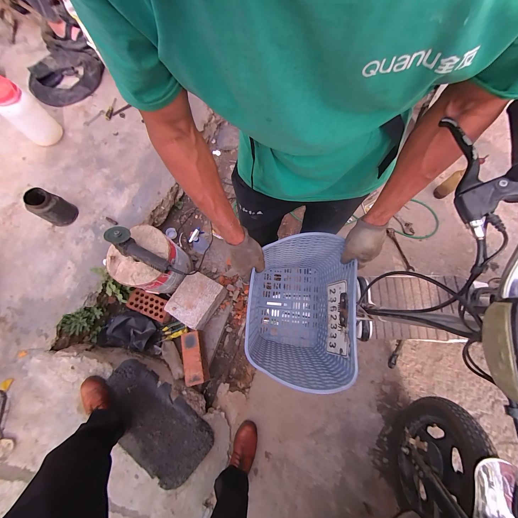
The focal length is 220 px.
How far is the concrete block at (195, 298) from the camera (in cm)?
117.0
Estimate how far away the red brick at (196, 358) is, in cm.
109.5
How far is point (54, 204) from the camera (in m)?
1.051
